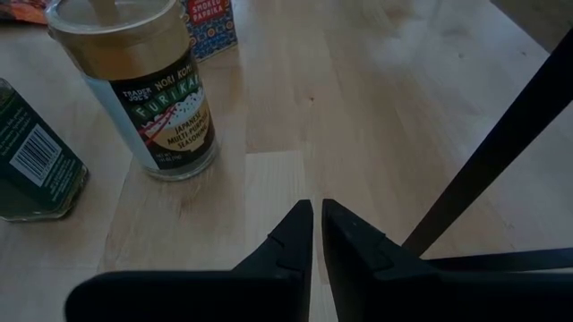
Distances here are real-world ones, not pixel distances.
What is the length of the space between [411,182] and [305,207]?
0.147 metres

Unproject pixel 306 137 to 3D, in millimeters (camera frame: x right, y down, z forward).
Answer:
(15, -20, 240)

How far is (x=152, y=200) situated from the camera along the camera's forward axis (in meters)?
0.202

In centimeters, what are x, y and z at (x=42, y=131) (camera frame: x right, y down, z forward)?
(-14.6, -1.8, 17.1)

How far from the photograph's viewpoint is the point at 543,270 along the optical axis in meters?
0.178

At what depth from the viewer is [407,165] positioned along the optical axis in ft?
0.739

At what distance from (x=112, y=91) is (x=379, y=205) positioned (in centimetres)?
17.8

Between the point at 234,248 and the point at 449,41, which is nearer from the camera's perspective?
the point at 234,248

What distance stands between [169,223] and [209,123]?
0.240 feet

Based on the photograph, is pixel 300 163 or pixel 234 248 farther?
pixel 300 163

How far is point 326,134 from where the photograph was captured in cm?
24.3

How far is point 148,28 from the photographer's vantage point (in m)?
0.133

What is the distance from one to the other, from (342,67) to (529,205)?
0.197 meters

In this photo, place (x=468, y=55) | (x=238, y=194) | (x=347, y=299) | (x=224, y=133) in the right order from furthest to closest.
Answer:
(x=468, y=55) > (x=224, y=133) > (x=238, y=194) > (x=347, y=299)

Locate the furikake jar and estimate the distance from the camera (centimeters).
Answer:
(143, 85), 15.2 centimeters

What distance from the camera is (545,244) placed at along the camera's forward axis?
18.8cm

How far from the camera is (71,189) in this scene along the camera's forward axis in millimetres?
193

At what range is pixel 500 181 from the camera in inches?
8.64
